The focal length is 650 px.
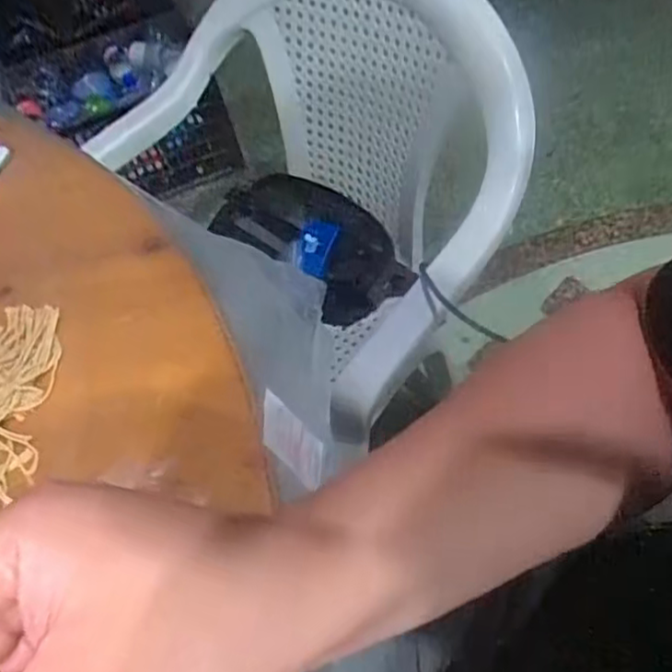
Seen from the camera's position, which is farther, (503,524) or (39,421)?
(39,421)

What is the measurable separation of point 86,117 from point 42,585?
59.51 inches

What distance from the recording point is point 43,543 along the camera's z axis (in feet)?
0.617

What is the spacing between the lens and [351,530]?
222mm

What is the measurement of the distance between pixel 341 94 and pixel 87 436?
563 mm

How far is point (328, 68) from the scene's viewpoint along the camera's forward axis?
0.786 meters

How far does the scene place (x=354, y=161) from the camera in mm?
862

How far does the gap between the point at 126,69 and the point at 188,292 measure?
1.208 metres

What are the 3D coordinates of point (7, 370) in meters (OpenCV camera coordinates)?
(-0.218, 0.023, 0.430)

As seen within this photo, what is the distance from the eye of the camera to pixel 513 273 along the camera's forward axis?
135.9 centimetres

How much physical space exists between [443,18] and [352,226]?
0.330 metres

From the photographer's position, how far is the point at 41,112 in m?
1.419

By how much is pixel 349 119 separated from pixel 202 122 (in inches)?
28.62

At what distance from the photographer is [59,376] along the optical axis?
431mm

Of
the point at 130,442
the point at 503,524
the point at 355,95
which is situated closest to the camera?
the point at 503,524

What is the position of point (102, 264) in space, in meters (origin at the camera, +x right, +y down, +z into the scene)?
(-0.173, -0.053, 0.480)

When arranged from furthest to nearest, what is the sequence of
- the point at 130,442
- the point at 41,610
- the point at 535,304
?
1. the point at 535,304
2. the point at 130,442
3. the point at 41,610

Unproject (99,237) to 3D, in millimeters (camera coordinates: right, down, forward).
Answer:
(-180, -75, 493)

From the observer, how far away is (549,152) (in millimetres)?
1507

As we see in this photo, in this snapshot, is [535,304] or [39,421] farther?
[535,304]

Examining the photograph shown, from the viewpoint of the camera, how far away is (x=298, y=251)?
922mm

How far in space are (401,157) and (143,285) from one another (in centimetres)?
45.5
